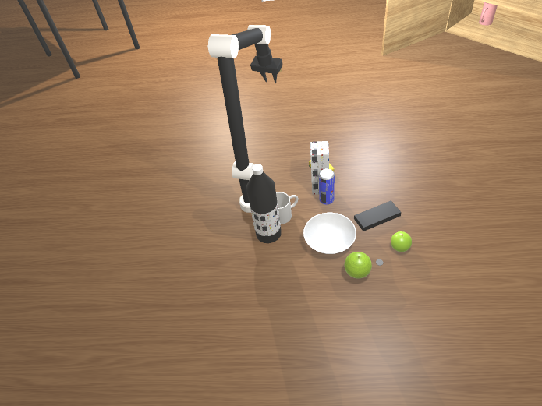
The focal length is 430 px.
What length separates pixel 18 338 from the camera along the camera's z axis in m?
1.292

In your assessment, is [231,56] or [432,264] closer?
[231,56]

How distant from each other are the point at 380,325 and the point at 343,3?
207.8 centimetres

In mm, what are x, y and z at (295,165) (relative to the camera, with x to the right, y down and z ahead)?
(95, -147, 1677)

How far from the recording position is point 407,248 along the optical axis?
132.9 centimetres

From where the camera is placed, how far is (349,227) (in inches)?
55.80

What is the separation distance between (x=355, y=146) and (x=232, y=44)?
768mm

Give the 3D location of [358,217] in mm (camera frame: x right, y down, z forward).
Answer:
(297, 48, 1445)

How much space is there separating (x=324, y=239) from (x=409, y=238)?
27.2 cm

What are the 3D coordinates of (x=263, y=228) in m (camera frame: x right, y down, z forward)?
(-0.025, 0.084, 1.379)

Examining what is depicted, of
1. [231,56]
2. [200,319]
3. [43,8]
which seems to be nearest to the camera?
[231,56]

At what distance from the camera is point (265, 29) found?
137.7cm

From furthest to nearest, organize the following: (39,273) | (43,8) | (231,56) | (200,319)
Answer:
(43,8) → (39,273) → (200,319) → (231,56)

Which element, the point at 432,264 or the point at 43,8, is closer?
the point at 432,264

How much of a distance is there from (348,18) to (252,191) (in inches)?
64.61

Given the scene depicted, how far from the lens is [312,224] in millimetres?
1443

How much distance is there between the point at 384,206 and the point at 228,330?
667 mm

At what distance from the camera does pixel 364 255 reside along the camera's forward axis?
1.279 metres

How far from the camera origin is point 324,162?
144.2 centimetres

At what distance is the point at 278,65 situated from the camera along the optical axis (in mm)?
1490

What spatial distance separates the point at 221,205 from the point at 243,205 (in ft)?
0.344

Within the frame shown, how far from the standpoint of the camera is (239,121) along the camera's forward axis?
127.4 cm
